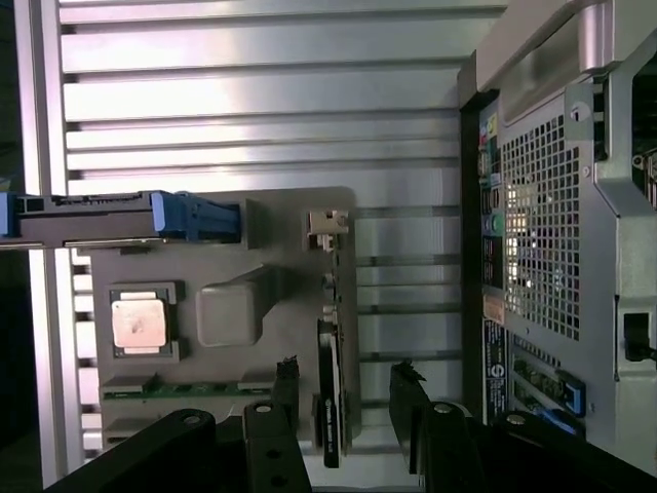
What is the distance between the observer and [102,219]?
7.05 inches

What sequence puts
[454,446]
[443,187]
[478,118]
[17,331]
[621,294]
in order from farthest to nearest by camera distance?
[17,331] > [443,187] > [478,118] > [621,294] > [454,446]

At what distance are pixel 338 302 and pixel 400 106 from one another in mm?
176

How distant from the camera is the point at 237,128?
0.333 m

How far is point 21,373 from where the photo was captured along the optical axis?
124.0 cm

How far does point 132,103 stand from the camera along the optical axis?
335 millimetres

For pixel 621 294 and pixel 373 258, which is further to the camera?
pixel 373 258

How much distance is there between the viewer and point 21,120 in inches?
13.34

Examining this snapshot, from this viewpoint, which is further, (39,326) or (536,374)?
(39,326)

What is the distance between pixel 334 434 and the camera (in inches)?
10.16

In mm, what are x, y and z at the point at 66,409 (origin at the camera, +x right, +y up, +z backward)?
(-226, -137, -346)

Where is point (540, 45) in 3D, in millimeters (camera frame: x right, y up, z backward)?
(127, 123, -239)

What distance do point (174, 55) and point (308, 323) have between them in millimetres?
247

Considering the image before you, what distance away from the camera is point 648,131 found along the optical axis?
0.302 meters

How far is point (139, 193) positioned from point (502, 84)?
229 millimetres

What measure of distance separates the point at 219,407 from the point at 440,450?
28.2 cm

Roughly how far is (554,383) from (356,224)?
0.180 meters

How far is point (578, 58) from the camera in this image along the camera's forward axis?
0.568ft

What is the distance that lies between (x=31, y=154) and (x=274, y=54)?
0.726 ft

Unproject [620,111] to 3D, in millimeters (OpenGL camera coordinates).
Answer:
(128, 61, -174)

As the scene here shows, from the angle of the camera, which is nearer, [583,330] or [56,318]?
[583,330]

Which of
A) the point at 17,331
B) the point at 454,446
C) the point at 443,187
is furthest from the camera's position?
the point at 17,331

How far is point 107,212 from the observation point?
18.0 cm
